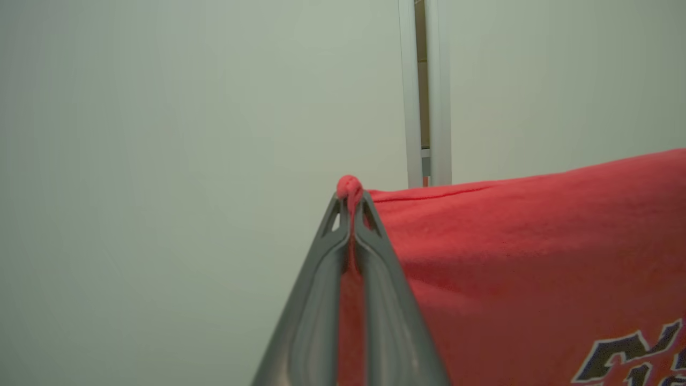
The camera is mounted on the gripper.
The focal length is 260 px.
Question: i need the depth for pixel (550, 149)
(A) 11.2 centimetres
(B) 49.9 centimetres
(C) 5.3 centimetres
(D) 23.7 centimetres
Answer: B

Question: How far does the camera sit from pixel (550, 127)?
(A) 28.4 centimetres
(B) 49.5 centimetres
(C) 16.3 centimetres
Answer: B

Question: What's the camera depth reading for pixel (307, 90)?
(A) 20.6 centimetres
(B) 45.7 centimetres
(C) 13.8 centimetres
(D) 30.7 centimetres
Answer: B

Question: how far is it pixel (550, 149) to pixel (322, 109)
(A) 44.8 centimetres
(B) 25.1 centimetres
(C) 14.0 centimetres
Answer: A

Question: What depth would a depth sensor at the camera report for pixel (322, 109)?
(A) 46.3 centimetres
(B) 23.3 centimetres
(C) 11.7 centimetres
(D) 5.9 centimetres
Answer: A

Question: Length of the straight line joining pixel (166, 356) and pixel (101, 155)?
(A) 75.4 centimetres
(B) 268.8 centimetres
(C) 142.3 centimetres
(D) 39.9 centimetres
Answer: D

Question: How far would I have to move to get from pixel (550, 127) to pixel (171, 348) in a straight line?
(A) 164.1 centimetres
(B) 44.3 centimetres
(C) 85.2 centimetres
(D) 23.0 centimetres
Answer: C

